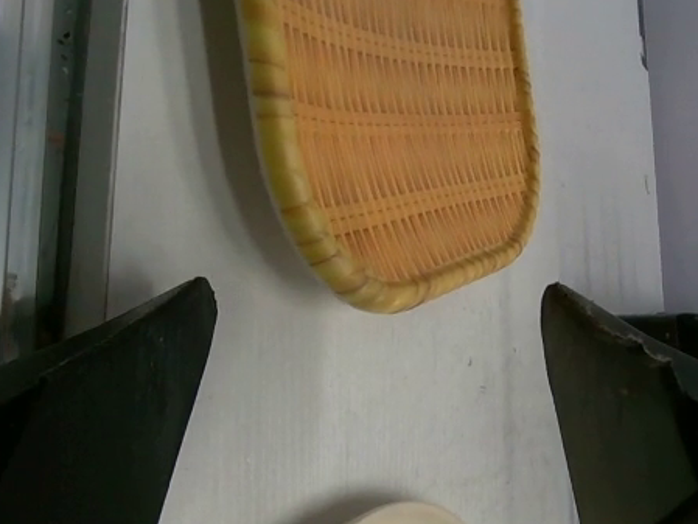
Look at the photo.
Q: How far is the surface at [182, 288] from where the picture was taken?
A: about 13.9 centimeters
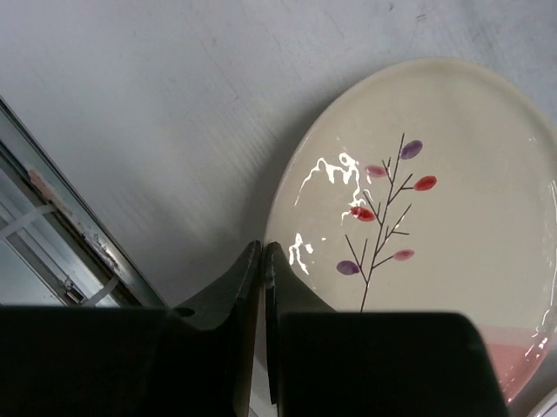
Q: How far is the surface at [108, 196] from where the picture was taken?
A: about 16.1 centimeters
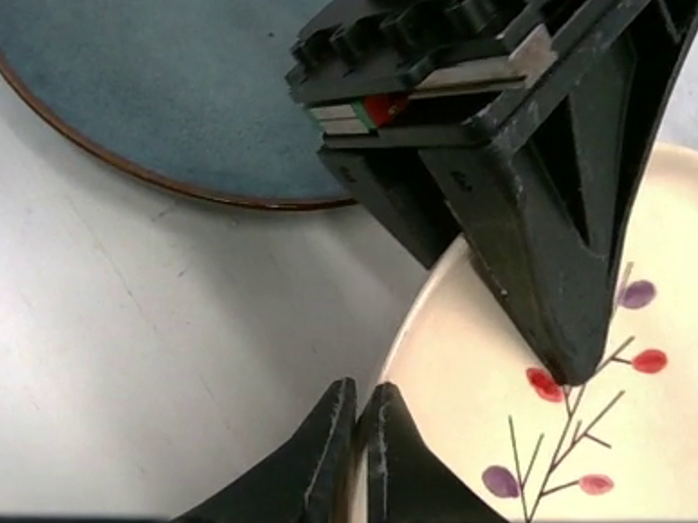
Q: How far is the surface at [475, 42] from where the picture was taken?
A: about 11.9 centimeters
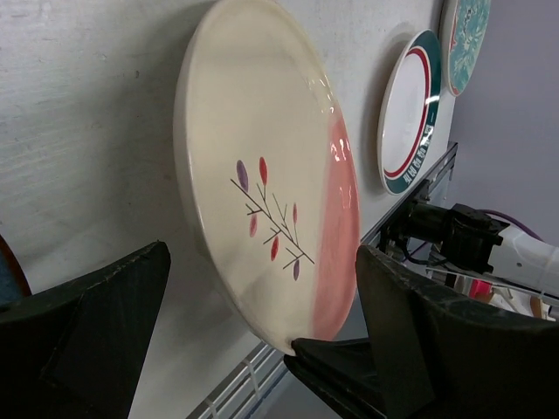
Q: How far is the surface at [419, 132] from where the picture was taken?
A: about 49.8 centimeters
